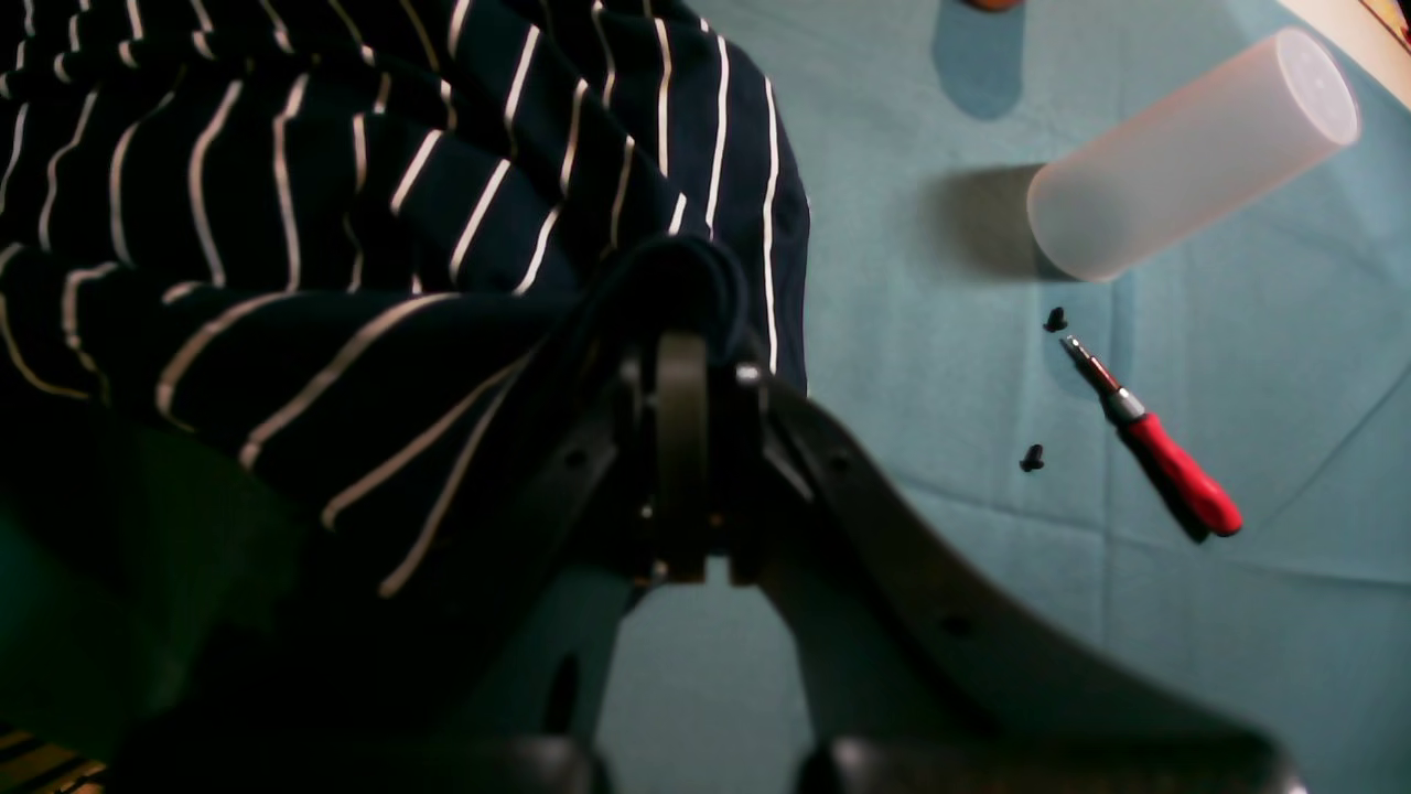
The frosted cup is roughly 0.07 m across.
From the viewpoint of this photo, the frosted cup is 0.30 m away.
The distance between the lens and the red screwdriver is 0.36 m.
